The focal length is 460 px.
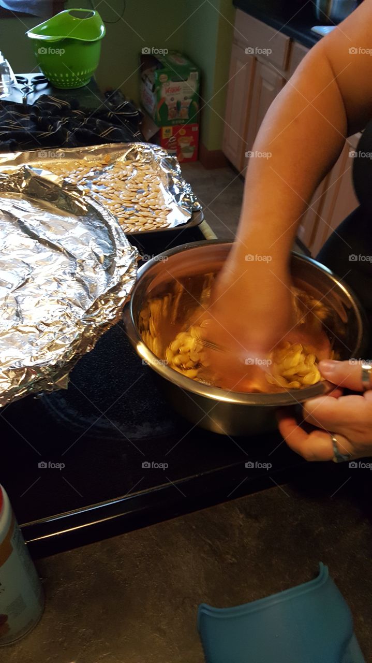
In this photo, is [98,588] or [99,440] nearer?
[98,588]

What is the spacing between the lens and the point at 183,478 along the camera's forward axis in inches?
22.8

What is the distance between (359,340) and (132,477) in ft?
1.10

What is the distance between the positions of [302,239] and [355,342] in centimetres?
150

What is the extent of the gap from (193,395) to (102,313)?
16cm

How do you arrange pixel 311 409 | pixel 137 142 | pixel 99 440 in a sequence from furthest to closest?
pixel 137 142 > pixel 99 440 > pixel 311 409

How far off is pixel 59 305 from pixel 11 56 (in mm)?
2321

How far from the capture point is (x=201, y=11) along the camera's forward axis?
91.0 inches

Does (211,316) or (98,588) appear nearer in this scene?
(98,588)

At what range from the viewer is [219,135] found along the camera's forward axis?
255 centimetres

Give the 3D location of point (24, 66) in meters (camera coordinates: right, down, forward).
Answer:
(-0.84, -1.39, 2.42)

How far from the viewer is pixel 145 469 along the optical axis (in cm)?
59

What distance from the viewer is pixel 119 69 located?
256cm

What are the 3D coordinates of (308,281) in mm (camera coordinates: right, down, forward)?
(183, -75, 694)

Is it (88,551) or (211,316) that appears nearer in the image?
(88,551)

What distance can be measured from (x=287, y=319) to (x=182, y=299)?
0.18 metres

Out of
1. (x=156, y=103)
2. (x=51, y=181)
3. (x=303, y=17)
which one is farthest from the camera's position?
(x=156, y=103)

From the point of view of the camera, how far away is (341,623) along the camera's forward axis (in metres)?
0.43

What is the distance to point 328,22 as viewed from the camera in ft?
5.95

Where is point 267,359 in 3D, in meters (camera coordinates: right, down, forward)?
(0.11, 0.04, 0.63)

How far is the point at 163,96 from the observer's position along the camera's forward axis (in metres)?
2.39

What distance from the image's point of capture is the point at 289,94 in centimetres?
62

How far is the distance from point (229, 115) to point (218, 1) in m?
0.49
